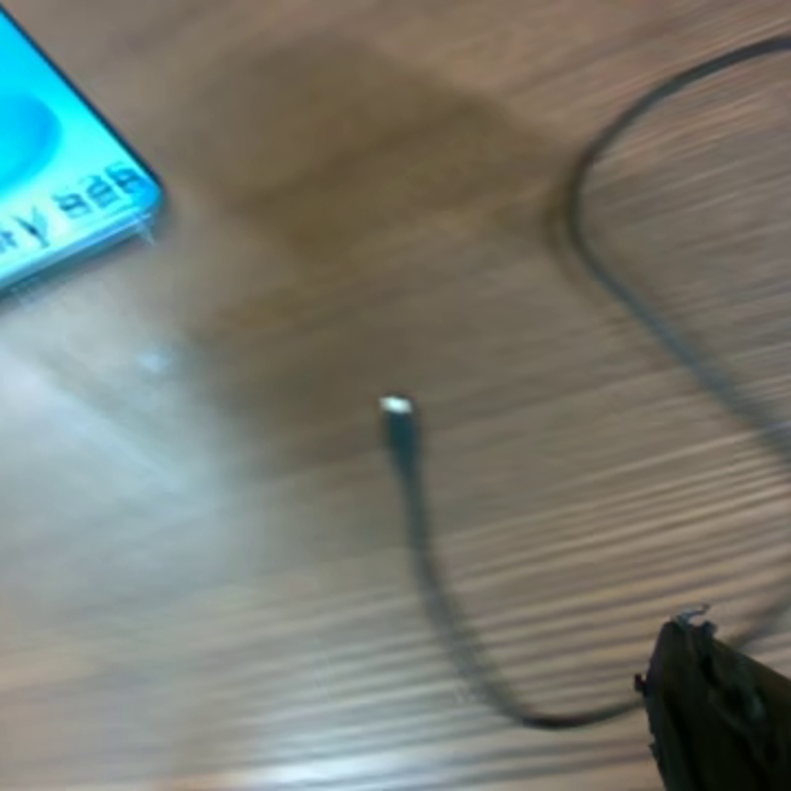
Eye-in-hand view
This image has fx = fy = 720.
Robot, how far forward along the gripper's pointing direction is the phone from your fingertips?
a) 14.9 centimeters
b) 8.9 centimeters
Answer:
b
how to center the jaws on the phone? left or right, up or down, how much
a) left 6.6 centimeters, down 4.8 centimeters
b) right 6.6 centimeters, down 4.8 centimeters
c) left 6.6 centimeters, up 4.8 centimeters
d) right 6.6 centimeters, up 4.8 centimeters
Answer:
c
